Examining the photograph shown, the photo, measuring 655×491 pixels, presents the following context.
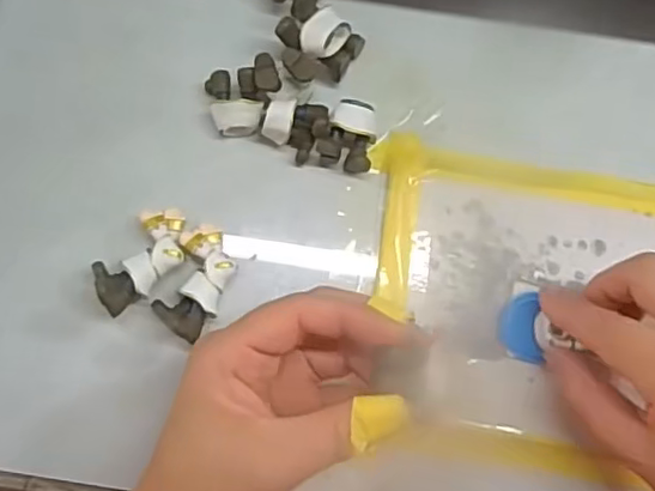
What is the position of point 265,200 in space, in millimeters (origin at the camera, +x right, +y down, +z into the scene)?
(-29, -21, 321)

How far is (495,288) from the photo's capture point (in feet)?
1.04

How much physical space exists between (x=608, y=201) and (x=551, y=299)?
0.207 feet

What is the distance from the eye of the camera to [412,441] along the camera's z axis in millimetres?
307

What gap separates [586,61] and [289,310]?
196mm

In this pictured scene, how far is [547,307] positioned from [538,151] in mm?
79

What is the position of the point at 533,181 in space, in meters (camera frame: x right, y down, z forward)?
(0.096, -0.030, 0.327)

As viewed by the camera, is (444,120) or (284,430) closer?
(284,430)

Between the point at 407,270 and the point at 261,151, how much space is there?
0.285 feet

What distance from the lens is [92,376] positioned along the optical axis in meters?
0.31

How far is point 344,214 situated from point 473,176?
0.06 m

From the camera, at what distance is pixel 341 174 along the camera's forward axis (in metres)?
0.32

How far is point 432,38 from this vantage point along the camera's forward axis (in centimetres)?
33.8

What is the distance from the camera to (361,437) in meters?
0.24

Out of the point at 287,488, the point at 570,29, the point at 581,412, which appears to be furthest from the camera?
the point at 570,29

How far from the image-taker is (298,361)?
27.8 centimetres

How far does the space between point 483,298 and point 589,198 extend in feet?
0.23

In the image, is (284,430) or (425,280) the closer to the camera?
(284,430)

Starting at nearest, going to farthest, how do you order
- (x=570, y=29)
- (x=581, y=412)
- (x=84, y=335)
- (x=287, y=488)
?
(x=287, y=488)
(x=581, y=412)
(x=84, y=335)
(x=570, y=29)

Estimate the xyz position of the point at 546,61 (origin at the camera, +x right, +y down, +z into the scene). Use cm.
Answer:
(10.6, -8.9, 33.9)

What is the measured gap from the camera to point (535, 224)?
1.055 feet

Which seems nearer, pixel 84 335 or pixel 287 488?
pixel 287 488

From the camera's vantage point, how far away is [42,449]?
30.6cm
